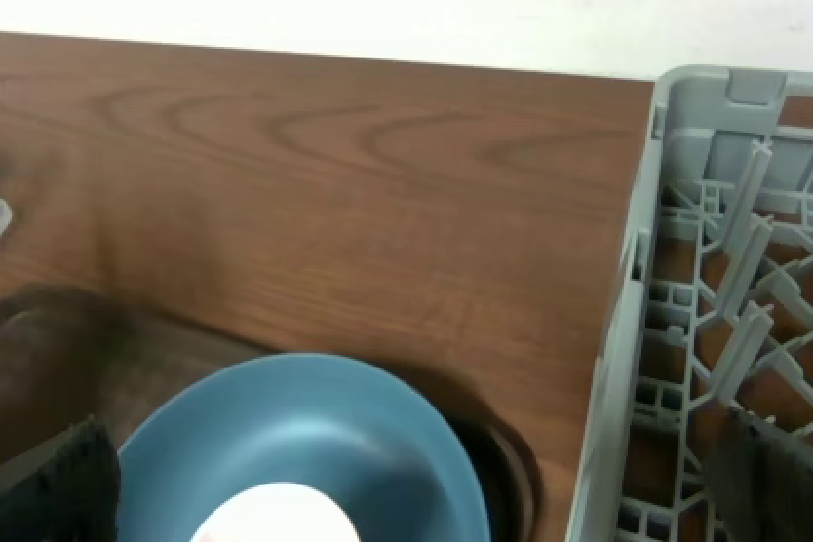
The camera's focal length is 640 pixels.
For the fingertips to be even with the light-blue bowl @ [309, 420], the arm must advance 8 in.
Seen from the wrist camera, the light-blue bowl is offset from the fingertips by 2 in to the left.
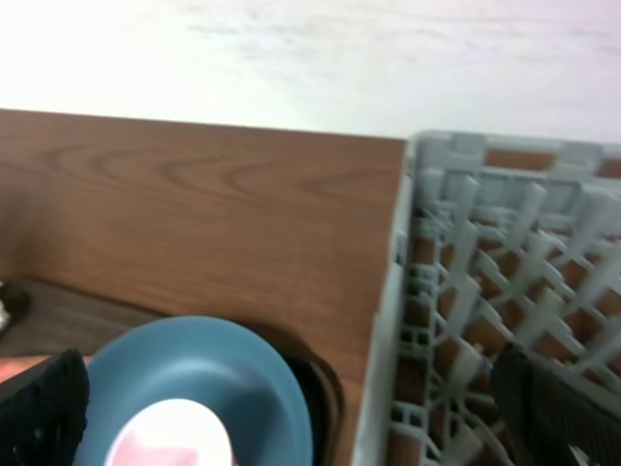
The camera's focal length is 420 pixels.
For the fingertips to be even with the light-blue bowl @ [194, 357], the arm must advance 8 in.
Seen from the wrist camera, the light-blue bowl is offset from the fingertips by 3 in to the left.
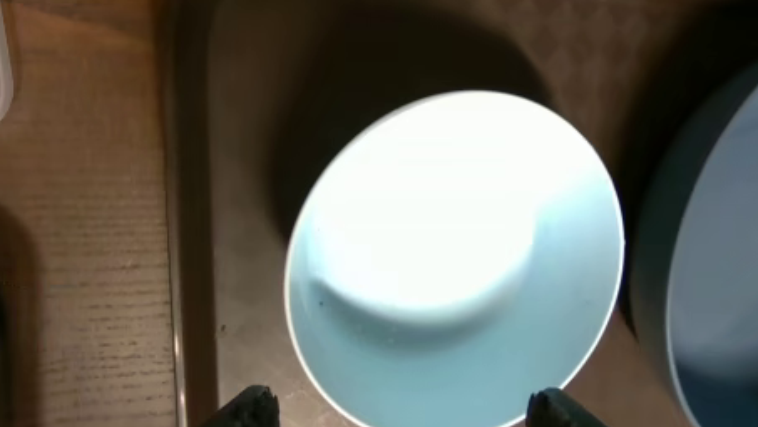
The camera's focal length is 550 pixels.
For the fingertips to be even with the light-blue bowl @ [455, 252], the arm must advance 5 in.
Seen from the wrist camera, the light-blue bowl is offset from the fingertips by 1 in to the right.
